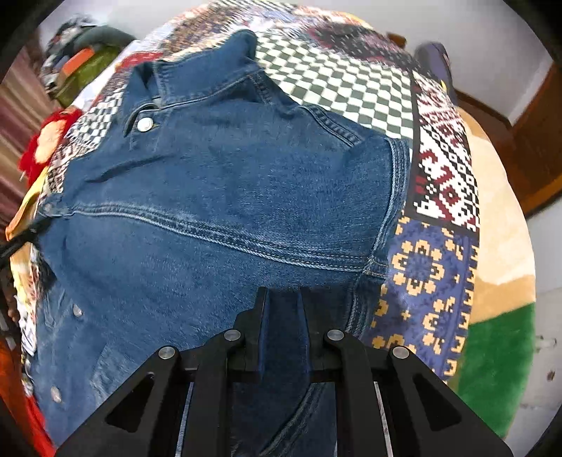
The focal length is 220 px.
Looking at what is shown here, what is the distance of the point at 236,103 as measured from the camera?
173 millimetres

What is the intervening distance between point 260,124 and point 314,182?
0.078 meters

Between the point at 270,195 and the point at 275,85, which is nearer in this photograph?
the point at 270,195

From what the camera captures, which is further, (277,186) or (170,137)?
(170,137)

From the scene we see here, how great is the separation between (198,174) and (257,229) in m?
0.072

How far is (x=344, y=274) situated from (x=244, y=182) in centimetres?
9.2

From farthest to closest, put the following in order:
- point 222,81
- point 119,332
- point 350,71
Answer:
point 350,71, point 222,81, point 119,332

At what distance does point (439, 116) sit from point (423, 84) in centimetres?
8.0

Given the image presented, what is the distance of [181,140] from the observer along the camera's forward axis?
0.561 ft

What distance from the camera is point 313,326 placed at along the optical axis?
0.087m

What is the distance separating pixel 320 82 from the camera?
201mm

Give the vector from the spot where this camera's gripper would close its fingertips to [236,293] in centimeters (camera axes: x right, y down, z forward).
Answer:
(-2.9, -0.2, -0.2)

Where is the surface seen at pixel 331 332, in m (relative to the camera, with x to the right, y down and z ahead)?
(0.019, 0.039, 0.080)

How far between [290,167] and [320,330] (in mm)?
113

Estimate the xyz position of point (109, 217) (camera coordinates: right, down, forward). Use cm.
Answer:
(-15.5, -1.7, 14.6)

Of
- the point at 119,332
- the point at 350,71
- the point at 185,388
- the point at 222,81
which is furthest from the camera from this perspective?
the point at 350,71

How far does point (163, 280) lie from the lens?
131 mm

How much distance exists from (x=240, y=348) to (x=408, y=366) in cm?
6.3

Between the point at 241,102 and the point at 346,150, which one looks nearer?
the point at 346,150

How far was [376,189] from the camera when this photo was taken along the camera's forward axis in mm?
125

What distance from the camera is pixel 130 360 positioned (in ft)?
0.343

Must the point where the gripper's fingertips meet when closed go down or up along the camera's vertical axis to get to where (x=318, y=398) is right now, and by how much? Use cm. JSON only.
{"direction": "down", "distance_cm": 5.9}

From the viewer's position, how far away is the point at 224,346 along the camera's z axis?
7.2 centimetres

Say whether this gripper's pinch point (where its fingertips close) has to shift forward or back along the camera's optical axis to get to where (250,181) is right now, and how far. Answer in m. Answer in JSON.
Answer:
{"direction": "forward", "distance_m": 0.020}

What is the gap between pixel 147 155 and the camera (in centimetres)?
17.3

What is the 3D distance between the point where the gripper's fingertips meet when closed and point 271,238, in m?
0.037

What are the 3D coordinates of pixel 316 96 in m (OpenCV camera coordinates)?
(0.035, -0.152, 0.194)
